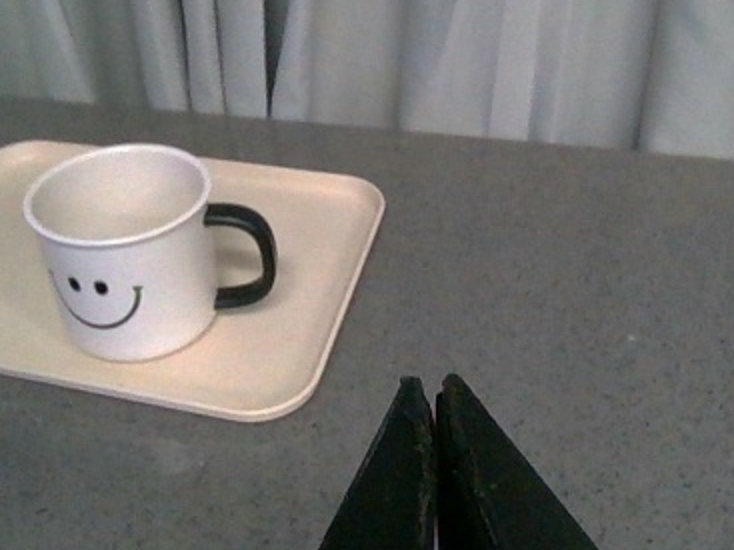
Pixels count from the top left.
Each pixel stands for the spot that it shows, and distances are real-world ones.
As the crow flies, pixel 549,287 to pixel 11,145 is 0.431 m.
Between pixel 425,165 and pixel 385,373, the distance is 0.233 m.
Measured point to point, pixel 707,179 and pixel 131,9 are 0.479 m apart.
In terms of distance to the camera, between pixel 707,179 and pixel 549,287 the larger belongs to pixel 707,179.
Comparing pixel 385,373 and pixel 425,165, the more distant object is pixel 425,165.
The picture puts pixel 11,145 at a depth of 0.625 m.
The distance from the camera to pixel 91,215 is 0.458 m.
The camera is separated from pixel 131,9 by 0.652 m.
